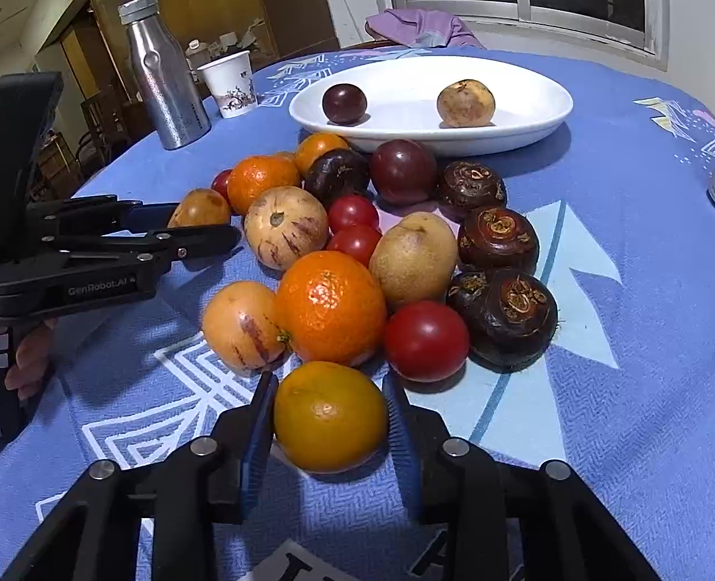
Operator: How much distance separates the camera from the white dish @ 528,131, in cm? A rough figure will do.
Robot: 19
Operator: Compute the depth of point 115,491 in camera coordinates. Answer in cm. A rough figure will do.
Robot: 5
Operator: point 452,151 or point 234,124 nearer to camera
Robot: point 452,151
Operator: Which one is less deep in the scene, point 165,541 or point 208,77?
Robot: point 165,541
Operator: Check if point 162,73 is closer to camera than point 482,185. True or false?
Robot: false
